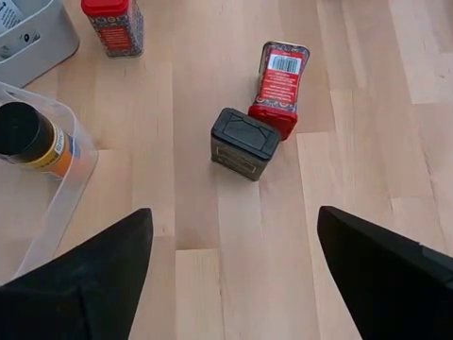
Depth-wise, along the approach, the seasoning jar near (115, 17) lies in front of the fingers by 25.4 centimeters.
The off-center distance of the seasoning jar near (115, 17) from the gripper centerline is 10.4 centimeters left.
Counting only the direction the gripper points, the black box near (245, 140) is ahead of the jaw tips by 16.4 centimeters.
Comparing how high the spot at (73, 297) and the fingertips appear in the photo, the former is lower.
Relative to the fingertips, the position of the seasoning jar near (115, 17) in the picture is higher.
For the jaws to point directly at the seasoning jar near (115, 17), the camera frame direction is up.
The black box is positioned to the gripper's right.
